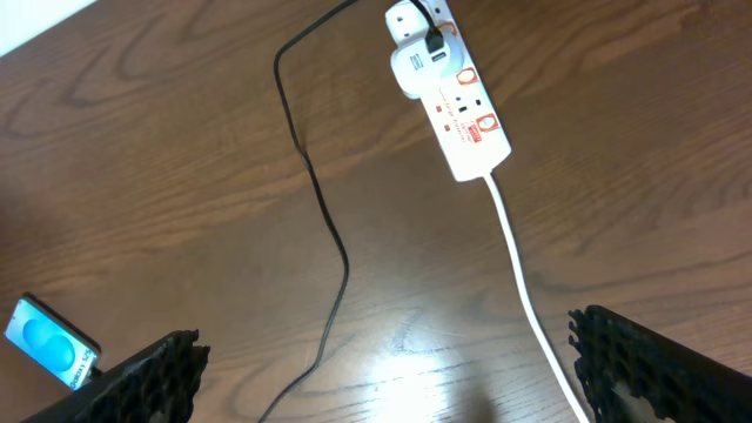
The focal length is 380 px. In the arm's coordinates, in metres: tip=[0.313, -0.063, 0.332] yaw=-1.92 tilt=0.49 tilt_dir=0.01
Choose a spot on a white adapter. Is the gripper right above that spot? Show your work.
White adapter: at (437, 75)
Spot straight below the gripper: (429, 250)
Error right in the picture: about 0.011 m
Error up in the picture: about 0.175 m
Picture right, in the arm's axes = (cos(yaw), sin(yaw)) = (cos(-1.92), sin(-1.92)) = (-0.342, -0.940)
Picture up, in the arm's axes = (-sin(yaw), cos(yaw)) = (0.940, -0.342)
Move = error right * picture right + error up * picture up = 0.011 * (-0.342, -0.940) + 0.175 * (0.940, -0.342) = (0.161, -0.070) m
New position = tip + move = (0.313, -0.063) + (0.161, -0.070) = (0.474, -0.133) m
Length of the move = sqrt(0.161^2 + (-0.070)^2) = 0.176 m
Lined up (within 0.02 m)? 0.176 >= 0.02, so no
